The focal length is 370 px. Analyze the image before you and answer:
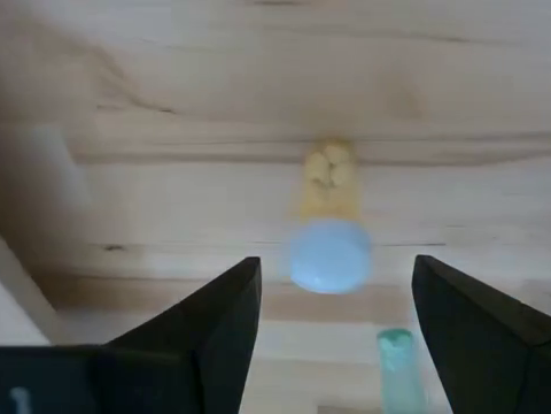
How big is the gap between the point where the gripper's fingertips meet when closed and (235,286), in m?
0.037

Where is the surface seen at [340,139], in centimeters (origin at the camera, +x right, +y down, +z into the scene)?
(2.8, -2.8, 15.6)

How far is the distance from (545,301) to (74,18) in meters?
0.266

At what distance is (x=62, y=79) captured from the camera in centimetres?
15.5

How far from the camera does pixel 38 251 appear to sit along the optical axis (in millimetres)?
221

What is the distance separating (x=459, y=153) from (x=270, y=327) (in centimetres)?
15.7

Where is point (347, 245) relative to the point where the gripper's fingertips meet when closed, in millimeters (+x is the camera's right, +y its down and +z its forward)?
(6, -5, 24)

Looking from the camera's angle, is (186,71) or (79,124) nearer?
(186,71)

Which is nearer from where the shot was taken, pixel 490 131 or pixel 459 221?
pixel 490 131

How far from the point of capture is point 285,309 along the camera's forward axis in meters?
0.230

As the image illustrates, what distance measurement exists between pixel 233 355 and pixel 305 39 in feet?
0.354

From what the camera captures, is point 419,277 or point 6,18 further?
point 6,18

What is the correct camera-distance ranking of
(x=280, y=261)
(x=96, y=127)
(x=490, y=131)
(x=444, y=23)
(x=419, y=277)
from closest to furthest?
(x=419, y=277), (x=444, y=23), (x=490, y=131), (x=96, y=127), (x=280, y=261)

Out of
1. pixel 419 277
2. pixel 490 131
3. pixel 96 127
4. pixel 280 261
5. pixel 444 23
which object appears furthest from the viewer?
pixel 280 261

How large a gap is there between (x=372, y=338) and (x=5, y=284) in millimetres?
201

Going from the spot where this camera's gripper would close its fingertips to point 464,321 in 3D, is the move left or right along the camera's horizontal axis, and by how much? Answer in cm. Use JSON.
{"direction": "right", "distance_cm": 2.0}

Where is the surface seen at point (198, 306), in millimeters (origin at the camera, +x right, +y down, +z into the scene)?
(-15, 20, 75)

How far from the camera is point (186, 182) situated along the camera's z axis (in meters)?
0.179

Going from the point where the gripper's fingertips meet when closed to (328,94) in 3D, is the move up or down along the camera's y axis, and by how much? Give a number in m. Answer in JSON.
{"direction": "up", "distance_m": 0.062}

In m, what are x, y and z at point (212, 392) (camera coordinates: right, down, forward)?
(-0.011, 0.034, 0.069)

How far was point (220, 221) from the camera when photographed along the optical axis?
0.627ft

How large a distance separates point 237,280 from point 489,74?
0.119 meters

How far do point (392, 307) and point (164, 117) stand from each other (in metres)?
0.163

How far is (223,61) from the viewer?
0.466 ft

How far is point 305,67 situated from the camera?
0.140 metres

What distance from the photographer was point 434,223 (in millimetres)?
178

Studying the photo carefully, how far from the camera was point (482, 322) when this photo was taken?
67 millimetres
